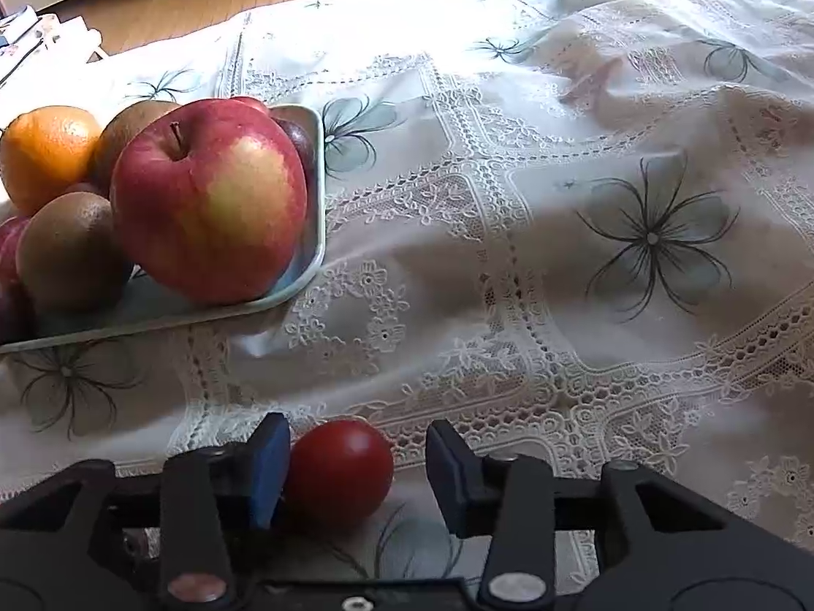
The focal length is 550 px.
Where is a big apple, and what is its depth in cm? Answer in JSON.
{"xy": [210, 186], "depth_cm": 17.0}
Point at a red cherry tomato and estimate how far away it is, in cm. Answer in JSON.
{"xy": [340, 476], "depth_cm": 13.8}
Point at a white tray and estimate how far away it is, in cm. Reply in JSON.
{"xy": [145, 308], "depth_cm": 22.4}
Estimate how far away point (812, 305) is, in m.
0.150
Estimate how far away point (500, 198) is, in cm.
20.5
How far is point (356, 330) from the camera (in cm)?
20.3
